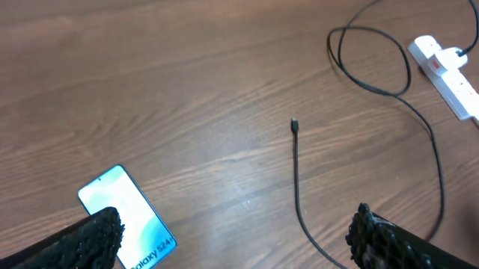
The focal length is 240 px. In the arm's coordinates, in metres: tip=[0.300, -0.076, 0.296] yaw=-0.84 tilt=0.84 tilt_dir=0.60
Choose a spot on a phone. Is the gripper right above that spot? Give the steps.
Phone: at (148, 241)
Going straight down, the gripper lands at: (209, 227)
Error right in the picture ≈ -0.087 m
Error up in the picture ≈ -0.020 m
Picture right, in the arm's axes = (cos(yaw), sin(yaw)) = (cos(-0.84), sin(-0.84)) = (0.667, -0.745)
Picture up, in the arm's axes = (-sin(yaw), cos(yaw)) = (0.745, 0.667)
Move = error right × picture right + error up × picture up = -0.087 × (0.667, -0.745) + (-0.020) × (0.745, 0.667) = (-0.073, 0.051) m
Target = tip + move = (0.300, -0.076) + (-0.073, 0.051) = (0.227, -0.025) m
Distance to move = √((-0.073)² + 0.051²) = 0.089 m
Lined up (within 0.02 m)? 0.089 ≥ 0.02, so no
